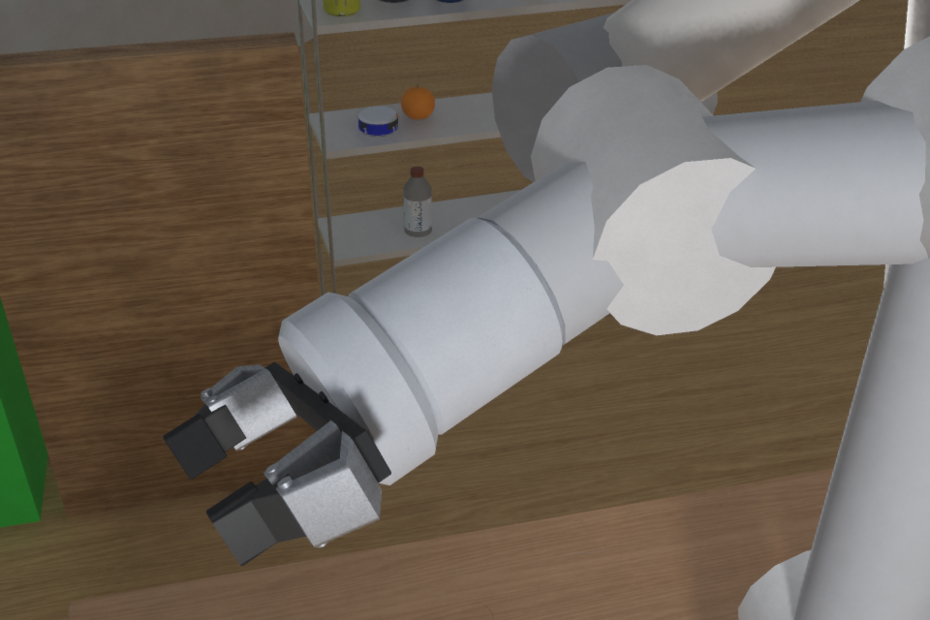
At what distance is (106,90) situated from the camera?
5.268ft

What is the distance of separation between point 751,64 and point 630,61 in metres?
0.060

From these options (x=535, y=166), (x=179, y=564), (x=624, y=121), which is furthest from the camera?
(x=179, y=564)

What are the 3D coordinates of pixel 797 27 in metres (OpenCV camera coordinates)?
(0.160, -0.136, 0.505)

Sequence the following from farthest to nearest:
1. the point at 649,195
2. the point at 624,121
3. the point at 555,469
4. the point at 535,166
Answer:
the point at 555,469, the point at 535,166, the point at 624,121, the point at 649,195

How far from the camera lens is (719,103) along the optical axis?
3685 mm

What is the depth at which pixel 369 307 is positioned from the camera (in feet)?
1.230

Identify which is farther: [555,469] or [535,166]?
[555,469]

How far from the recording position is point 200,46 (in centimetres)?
162.3

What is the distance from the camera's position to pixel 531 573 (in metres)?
0.818

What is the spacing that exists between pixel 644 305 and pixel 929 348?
105 mm

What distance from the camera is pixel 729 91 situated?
376.6 cm

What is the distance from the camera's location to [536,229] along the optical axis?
1.274 ft

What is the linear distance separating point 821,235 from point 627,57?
7.54 inches

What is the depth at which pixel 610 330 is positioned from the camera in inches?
102.41

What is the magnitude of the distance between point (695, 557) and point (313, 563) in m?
0.302

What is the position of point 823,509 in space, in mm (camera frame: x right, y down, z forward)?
(165, 91, 482)

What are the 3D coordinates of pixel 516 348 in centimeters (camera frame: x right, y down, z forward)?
(1.9, 1.4, 38.1)

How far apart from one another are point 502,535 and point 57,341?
1247mm

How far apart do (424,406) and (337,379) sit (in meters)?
0.033

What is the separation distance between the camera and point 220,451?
1.373 ft

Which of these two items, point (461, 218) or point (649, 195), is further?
point (461, 218)
